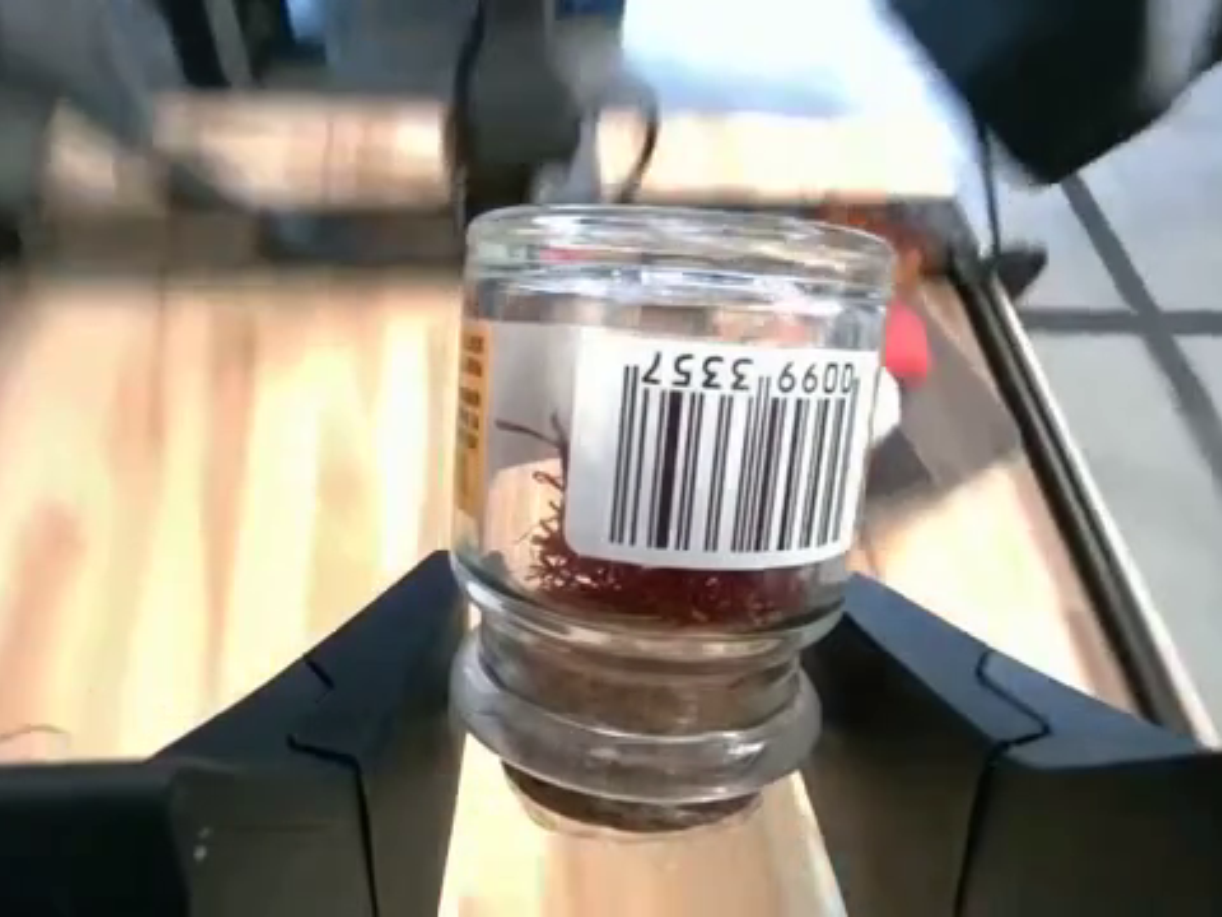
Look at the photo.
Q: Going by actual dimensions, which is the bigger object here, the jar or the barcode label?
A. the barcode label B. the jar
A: B
